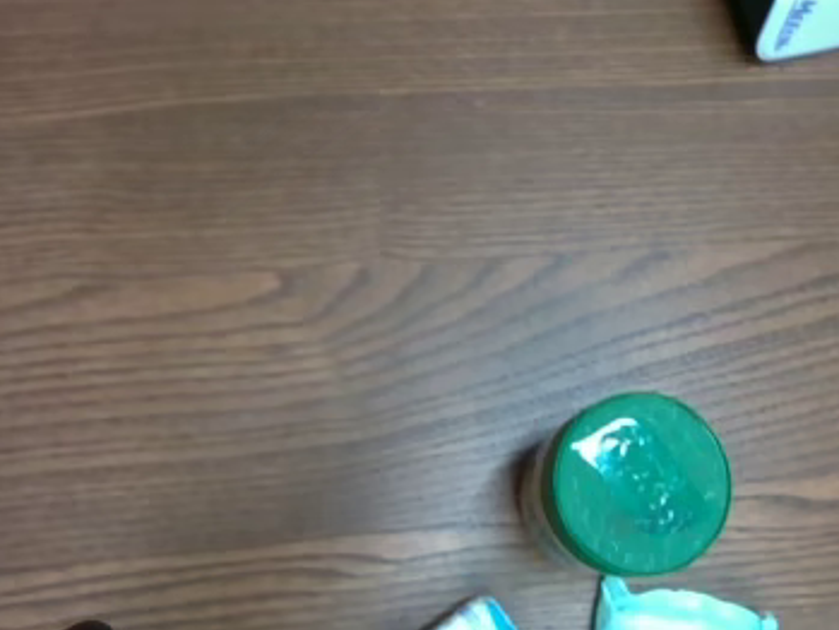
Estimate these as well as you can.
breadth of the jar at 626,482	68 millimetres.
